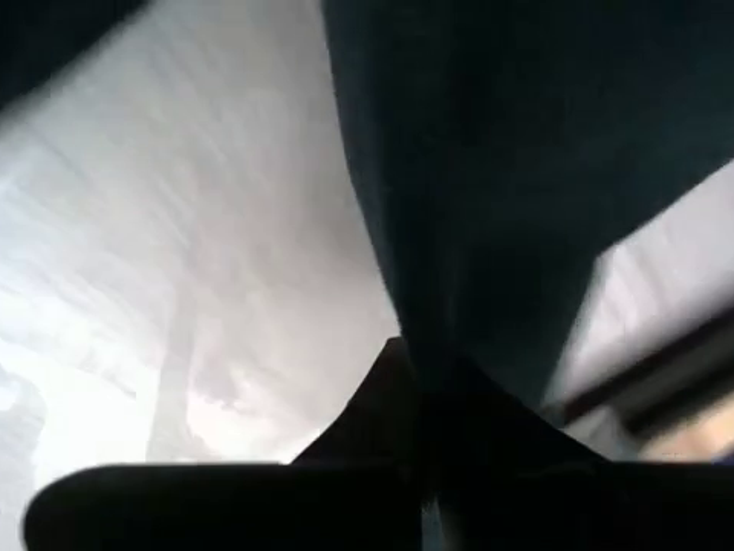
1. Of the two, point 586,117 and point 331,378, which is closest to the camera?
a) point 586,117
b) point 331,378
a)
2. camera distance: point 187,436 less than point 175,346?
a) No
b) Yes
a)
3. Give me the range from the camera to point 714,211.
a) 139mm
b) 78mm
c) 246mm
c)
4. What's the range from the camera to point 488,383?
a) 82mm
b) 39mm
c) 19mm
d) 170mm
a)
